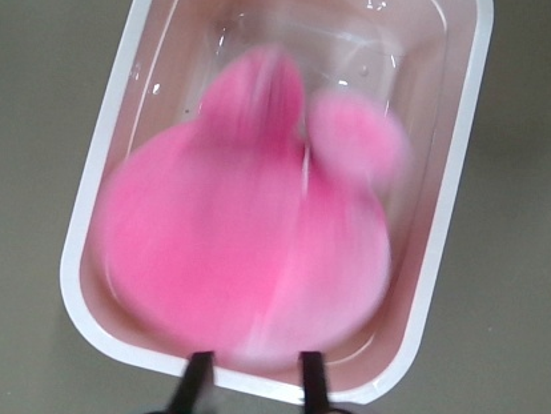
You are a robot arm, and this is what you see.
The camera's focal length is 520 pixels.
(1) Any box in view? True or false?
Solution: True
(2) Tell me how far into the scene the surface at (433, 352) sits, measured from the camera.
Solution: 18.8 in
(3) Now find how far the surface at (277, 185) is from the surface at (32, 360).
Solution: 12.3 in
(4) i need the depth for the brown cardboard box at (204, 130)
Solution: I can't spot any brown cardboard box.
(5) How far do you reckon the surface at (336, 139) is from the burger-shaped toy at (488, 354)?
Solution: I can't answer that: there isn't a burger-shaped toy in the photo.
